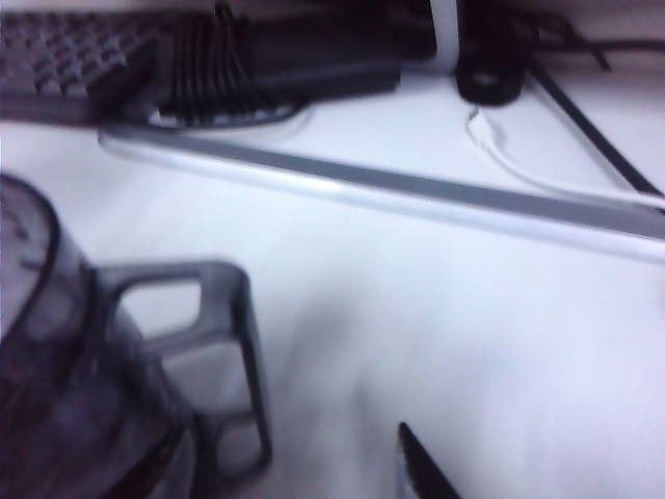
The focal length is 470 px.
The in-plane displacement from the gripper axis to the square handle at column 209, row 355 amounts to 4.1 cm left and 4.4 cm down.
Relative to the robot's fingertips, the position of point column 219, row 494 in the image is lower.
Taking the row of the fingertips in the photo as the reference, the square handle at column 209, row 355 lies above it.
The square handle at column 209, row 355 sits 9.0 cm from the gripper's fingertips.
